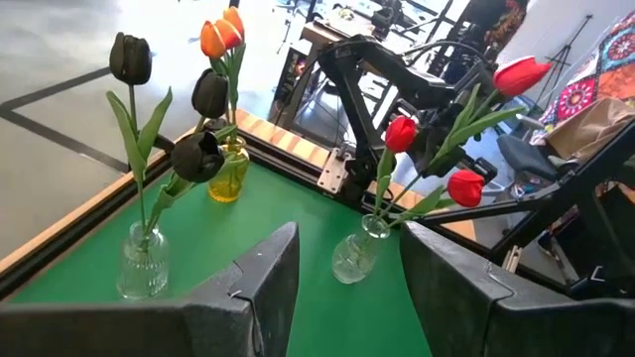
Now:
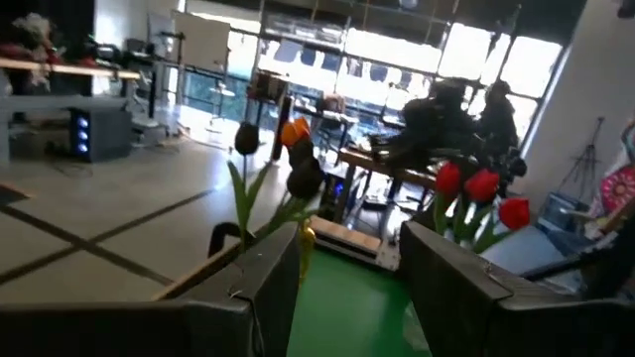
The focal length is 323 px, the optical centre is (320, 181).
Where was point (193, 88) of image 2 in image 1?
out of view
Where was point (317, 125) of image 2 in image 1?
out of view
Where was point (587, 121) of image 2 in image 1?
[575, 17]
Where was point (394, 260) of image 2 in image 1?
[337, 181]
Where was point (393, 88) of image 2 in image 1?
out of view
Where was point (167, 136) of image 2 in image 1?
out of view
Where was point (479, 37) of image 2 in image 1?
out of view
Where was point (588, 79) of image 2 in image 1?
out of view
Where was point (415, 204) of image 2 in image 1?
[380, 91]
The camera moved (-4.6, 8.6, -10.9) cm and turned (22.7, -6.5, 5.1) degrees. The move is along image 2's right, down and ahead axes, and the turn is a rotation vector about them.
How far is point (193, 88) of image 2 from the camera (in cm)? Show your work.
Same point in image 1: out of view, so can't triangulate
Depth ≈ 513.7 cm
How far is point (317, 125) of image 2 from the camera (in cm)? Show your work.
Same point in image 1: out of view, so can't triangulate
Depth ≈ 444.4 cm
